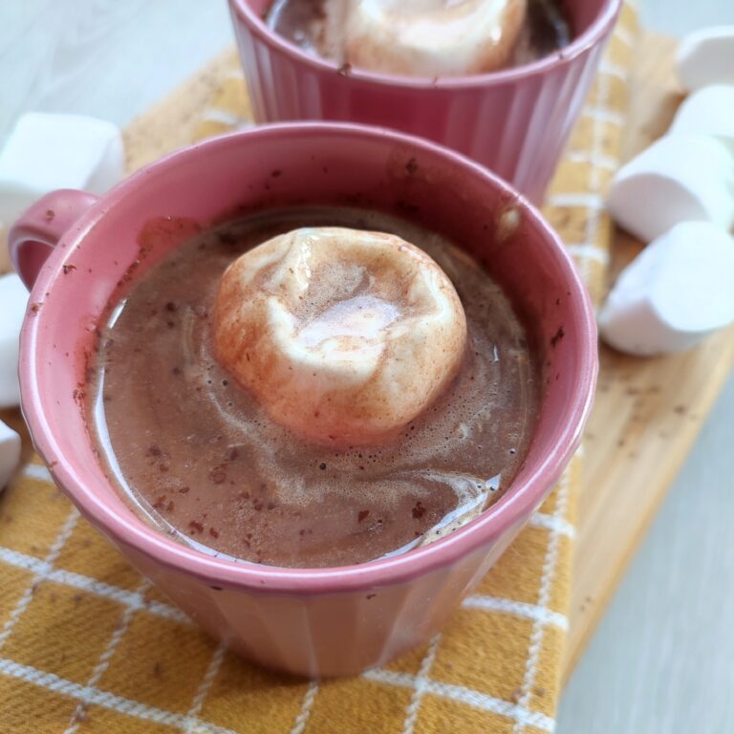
Of the hot chocolate at 279,467 and the mug rim at 311,576, the one in front from the camera's view is the mug rim.
The breadth of the mug rim at 311,576 is about 8.3 centimetres.
From the camera's viewpoint, the closer of the mug handle and the wooden cutting board at 627,387 is the mug handle.
